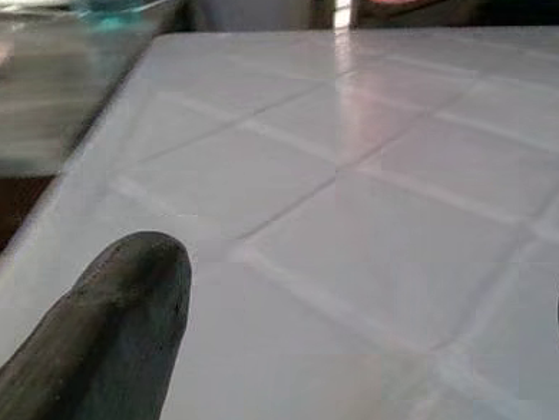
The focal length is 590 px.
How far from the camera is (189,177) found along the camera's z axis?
33.8cm

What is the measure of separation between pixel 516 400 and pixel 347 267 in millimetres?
93

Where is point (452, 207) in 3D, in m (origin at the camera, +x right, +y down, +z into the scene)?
(0.089, -0.001, 0.292)

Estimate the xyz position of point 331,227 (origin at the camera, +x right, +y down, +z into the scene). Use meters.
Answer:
(0.025, 0.009, 0.280)

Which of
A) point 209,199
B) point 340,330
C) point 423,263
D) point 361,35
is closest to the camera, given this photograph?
point 340,330

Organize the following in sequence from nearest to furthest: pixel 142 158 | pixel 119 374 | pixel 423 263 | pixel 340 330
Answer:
pixel 119 374
pixel 340 330
pixel 423 263
pixel 142 158

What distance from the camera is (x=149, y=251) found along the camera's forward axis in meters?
0.094

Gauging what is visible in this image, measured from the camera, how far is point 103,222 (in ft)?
0.972

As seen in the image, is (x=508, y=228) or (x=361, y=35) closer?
(x=508, y=228)

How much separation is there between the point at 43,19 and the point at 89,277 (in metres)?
0.721

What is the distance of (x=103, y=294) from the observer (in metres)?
0.079

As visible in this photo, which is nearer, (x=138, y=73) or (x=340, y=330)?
(x=340, y=330)

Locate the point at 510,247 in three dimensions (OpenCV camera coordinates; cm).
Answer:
(10.6, 1.7, 25.6)

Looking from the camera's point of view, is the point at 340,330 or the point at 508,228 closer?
the point at 340,330

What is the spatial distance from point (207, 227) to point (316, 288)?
7.5 centimetres

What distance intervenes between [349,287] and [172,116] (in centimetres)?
24.2

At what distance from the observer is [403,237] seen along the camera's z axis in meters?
0.269

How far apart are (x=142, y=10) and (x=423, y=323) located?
2.061ft

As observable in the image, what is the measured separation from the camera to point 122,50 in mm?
596

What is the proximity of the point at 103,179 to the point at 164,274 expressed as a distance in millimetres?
263

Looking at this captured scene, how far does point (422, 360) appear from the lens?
196 millimetres

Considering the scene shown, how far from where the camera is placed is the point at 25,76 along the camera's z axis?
524 mm

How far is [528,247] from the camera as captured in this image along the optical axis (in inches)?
10.06
